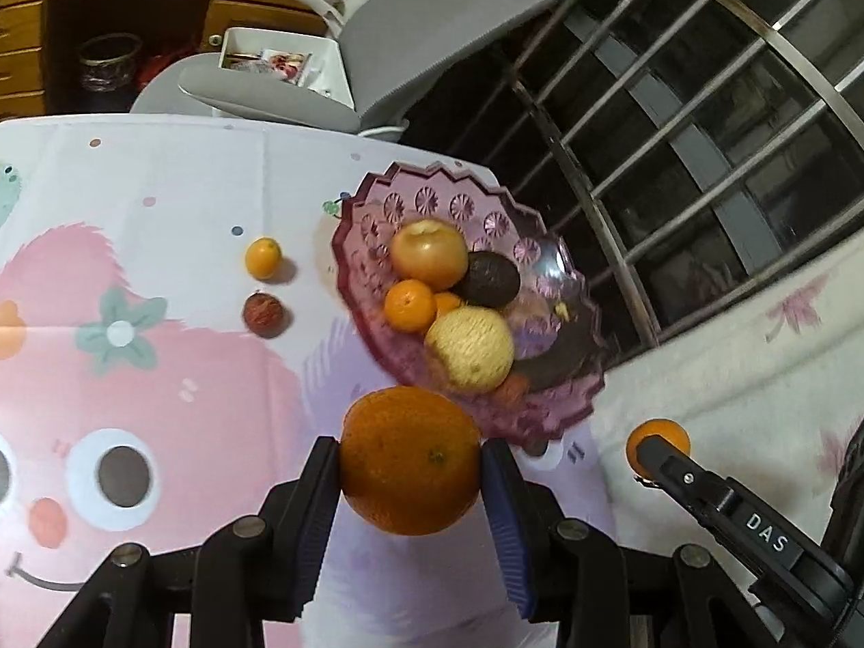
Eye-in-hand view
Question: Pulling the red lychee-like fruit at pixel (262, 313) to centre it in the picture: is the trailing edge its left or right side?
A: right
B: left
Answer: B

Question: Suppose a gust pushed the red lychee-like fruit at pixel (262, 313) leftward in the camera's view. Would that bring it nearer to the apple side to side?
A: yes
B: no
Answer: B

